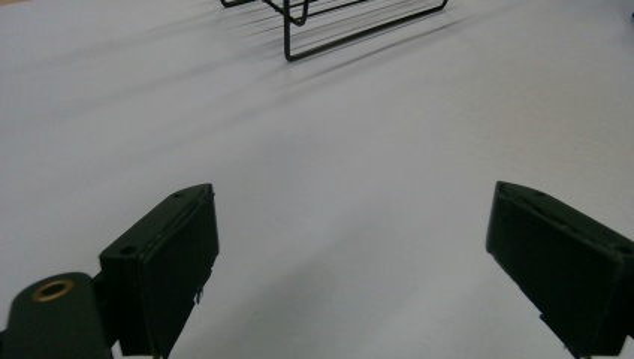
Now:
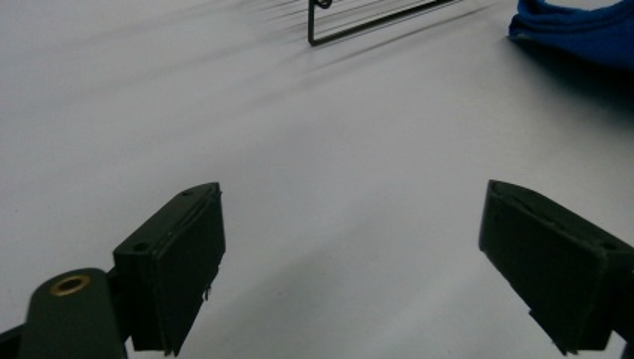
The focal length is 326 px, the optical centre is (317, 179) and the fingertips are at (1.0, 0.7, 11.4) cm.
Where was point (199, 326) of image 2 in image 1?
[192, 339]
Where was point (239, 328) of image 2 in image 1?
[233, 341]
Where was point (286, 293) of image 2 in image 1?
[278, 305]
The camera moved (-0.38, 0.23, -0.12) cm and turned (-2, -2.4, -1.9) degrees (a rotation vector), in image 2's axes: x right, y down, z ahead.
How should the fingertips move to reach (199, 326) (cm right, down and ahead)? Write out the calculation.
Same point in image 1: (192, 339)
Lens distortion: small
Without the rotation = (192, 339) rotated by (2, 2.4, 1.9) degrees = (204, 319)
Shift in y = 319 - 326 = -7 px, too small to triangulate
Depth by eye ≈ 13.0 cm
Right of the camera = (x - centre x) * depth / focal length = (199 - 317) * 13.0 / 326 = -4.7 cm
Down from the camera = (y - centre y) * depth / focal length = (326 - 179) * 13.0 / 326 = 5.9 cm
From the fingertips = (right, down, depth) - fingertips = (-4.7, 5.9, 13.0) - (1.0, 0.7, 11.4) = (-5.7, 5.2, 1.6) cm
If I closed now, would that point be between the fingertips? no
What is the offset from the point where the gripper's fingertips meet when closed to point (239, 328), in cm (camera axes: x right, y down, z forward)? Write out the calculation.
Same point in image 1: (233, 341)
Lens distortion: small
Without the rotation = (233, 341) rotated by (2, 2.4, 1.9) degrees = (244, 323)
Shift in x = 244 - 239 = 5 px, too small to triangulate
Depth by eye ≈ 13.0 cm
Right of the camera = (x - centre x) * depth / focal length = (239 - 317) * 13.0 / 326 = -3.1 cm
Down from the camera = (y - centre y) * depth / focal length = (328 - 179) * 13.0 / 326 = 5.9 cm
From the fingertips = (right, down, depth) - fingertips = (-3.1, 5.9, 13.0) - (1.0, 0.7, 11.4) = (-4.1, 5.2, 1.6) cm
If I closed now, would that point be between the fingertips? no
